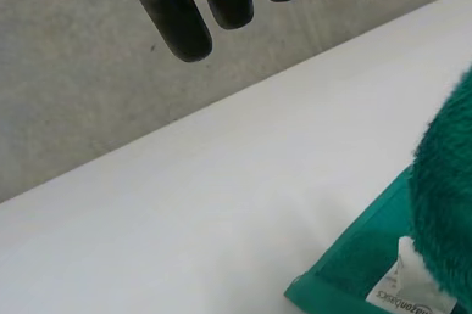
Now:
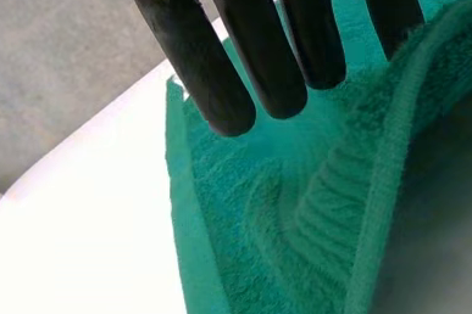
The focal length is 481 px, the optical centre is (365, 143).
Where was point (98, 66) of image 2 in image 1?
[53, 141]
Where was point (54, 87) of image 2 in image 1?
[2, 153]
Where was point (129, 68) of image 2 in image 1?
[84, 149]
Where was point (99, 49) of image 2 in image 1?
[59, 126]
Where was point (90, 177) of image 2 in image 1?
[9, 279]
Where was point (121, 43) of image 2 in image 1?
[82, 124]
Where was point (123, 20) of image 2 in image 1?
[91, 104]
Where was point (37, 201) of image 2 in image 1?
out of view
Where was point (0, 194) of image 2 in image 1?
out of view
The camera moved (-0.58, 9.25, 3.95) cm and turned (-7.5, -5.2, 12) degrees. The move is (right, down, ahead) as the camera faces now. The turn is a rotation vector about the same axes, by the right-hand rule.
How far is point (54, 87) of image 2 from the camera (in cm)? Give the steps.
Match in image 1: (2, 153)
Lens distortion: too large to triangulate
Depth by eye ≈ 59.2 cm
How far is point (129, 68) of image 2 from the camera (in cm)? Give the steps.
Match in image 1: (84, 149)
Lens distortion: small
With the camera's turn undone = (84, 149) rotated by (7.5, 5.2, -12) degrees = (140, 139)
Disparity in y = 139 − 68 = 71 px
Pixels from centre = 139 − 143 = -4 px
Depth = (focal length × move down − pixels from centre × move ahead) / disparity = (481 × 9.25 − (-4) × 3.95) / 71 = (4449.25 − (-15.8)) / 71 = 4465.05 / 71 = 62.9 cm
